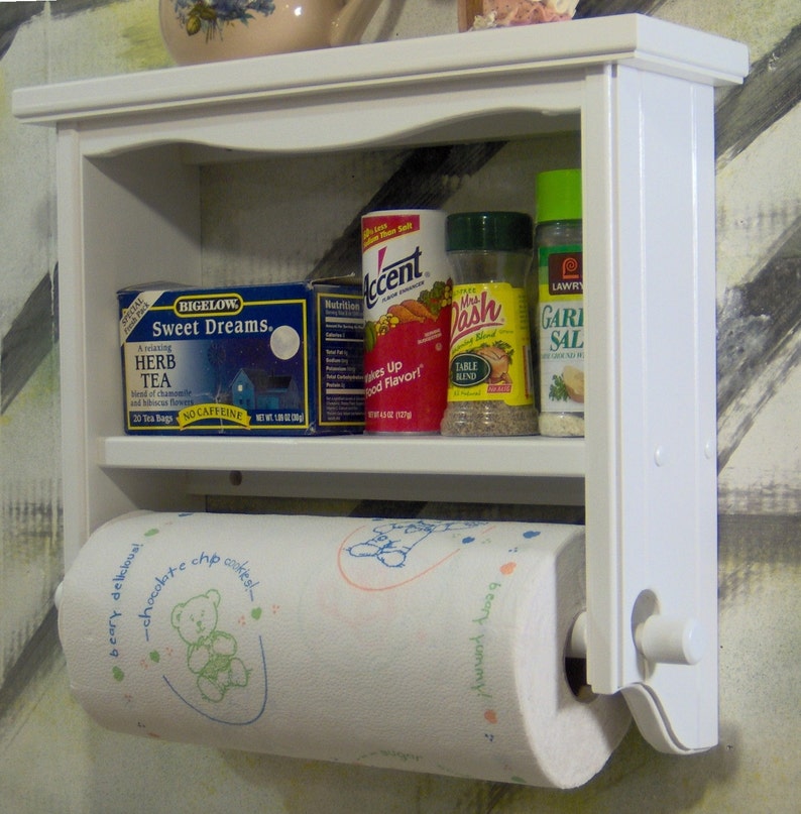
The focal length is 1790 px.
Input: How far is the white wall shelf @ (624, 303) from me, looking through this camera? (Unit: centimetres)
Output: 88.4 centimetres from the camera.
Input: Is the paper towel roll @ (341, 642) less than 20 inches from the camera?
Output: No
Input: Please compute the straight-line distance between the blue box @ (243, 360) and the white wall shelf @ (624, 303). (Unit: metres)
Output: My estimate is 0.236 metres.
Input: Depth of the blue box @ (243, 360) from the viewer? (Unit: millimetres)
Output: It's about 1007 millimetres away.
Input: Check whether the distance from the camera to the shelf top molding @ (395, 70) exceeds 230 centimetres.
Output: No
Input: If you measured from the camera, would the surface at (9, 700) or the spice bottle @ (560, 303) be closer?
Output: The spice bottle @ (560, 303) sits closer.
